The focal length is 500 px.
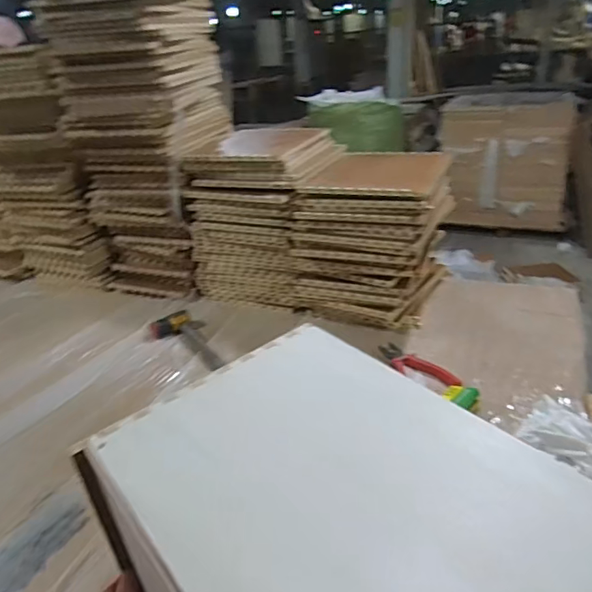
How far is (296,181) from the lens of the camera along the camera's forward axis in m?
1.12

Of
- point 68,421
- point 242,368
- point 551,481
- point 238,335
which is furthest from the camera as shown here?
point 238,335

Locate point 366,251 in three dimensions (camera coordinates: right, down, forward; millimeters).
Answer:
(150, -94, 1048)

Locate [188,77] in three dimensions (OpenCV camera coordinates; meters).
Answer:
(-0.261, -0.533, 1.208)

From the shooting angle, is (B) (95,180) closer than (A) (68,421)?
No

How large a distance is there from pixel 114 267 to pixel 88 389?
1.595 feet

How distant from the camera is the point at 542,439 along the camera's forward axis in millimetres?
790

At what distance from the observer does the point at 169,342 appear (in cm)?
120.4

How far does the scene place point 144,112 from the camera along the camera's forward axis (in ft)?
3.69

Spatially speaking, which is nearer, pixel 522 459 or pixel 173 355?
pixel 522 459

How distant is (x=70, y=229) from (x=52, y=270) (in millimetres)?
227

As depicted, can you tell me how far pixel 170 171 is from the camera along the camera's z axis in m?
1.21

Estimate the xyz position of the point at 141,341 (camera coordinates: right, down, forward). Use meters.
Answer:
(-0.382, 0.113, 1.224)

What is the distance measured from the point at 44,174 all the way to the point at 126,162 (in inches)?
9.80

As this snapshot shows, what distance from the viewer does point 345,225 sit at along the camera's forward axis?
1054 millimetres

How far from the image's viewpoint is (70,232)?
1.40 m

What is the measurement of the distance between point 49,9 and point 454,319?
1.13 meters

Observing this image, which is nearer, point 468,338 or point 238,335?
point 468,338

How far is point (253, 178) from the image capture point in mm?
1160

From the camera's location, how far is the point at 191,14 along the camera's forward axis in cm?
120.1

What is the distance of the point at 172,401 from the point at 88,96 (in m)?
0.94

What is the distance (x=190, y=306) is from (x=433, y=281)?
2.150 ft

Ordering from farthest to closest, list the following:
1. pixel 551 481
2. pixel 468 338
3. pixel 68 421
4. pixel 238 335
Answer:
pixel 238 335 > pixel 468 338 > pixel 68 421 > pixel 551 481
